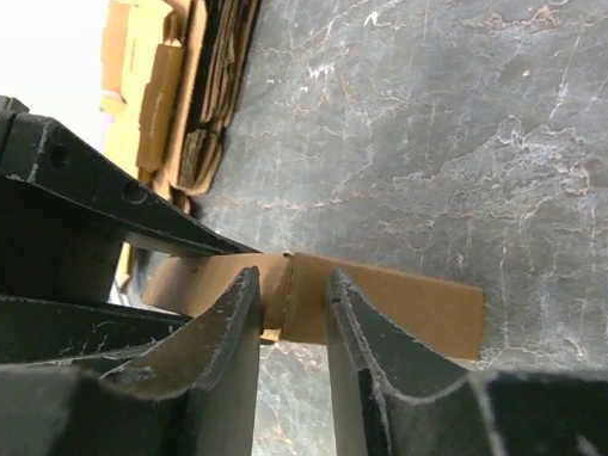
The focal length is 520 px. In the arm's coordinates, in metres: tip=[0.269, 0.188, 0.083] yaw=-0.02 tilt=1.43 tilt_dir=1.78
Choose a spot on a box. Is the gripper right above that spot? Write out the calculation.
Box: pixel (436, 307)
Where the gripper would land: (303, 280)
Gap right in the image ≈ 0.003 m
Gap up in the image ≈ -0.001 m
Image right, in the arm's axes = (cos(yaw), sin(yaw)) = (cos(-0.02), sin(-0.02)) = (1.000, -0.020)
Image up, in the arm's axes = (-sin(yaw), cos(yaw)) = (0.020, 1.000)
Move = gap right × image right + gap up × image up = 0.003 × (1.000, -0.020) + (-0.001) × (0.020, 1.000) = (0.003, -0.001) m
New position = tip + move = (0.269, 0.188) + (0.003, -0.001) = (0.272, 0.187) m
Length of the move = √(0.003² + (-0.001)²) = 0.003 m
Lined up (within 0.02 m)? 0.003 < 0.02, so yes
